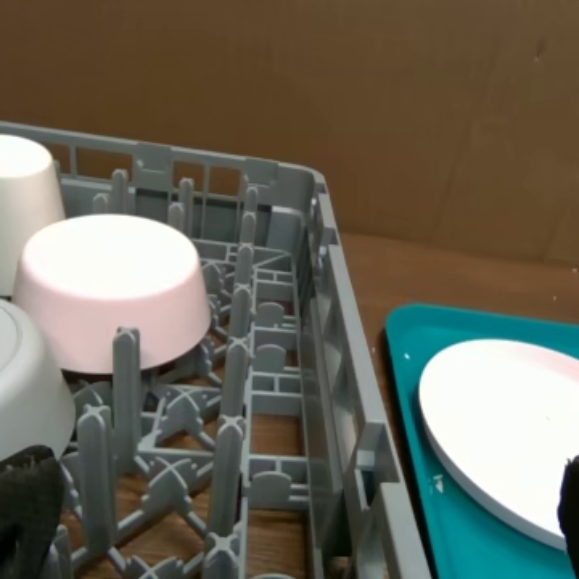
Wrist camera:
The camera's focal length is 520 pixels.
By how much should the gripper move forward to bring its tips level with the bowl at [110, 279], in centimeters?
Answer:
approx. 18.3 centimeters
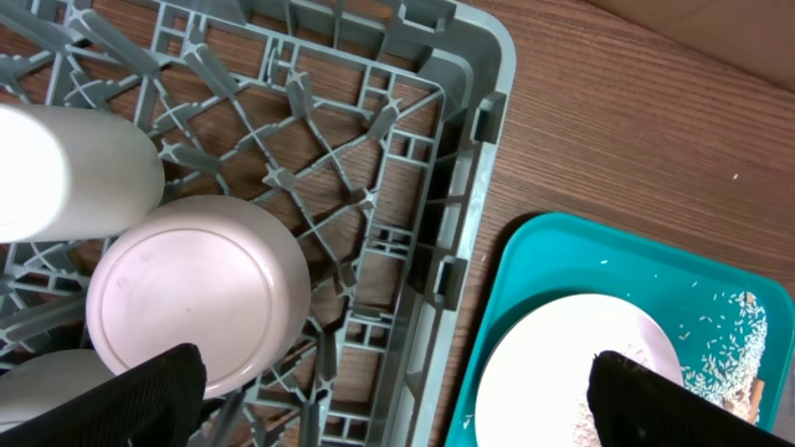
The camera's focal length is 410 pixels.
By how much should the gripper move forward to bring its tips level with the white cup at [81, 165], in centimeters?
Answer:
approx. 9.6 centimeters
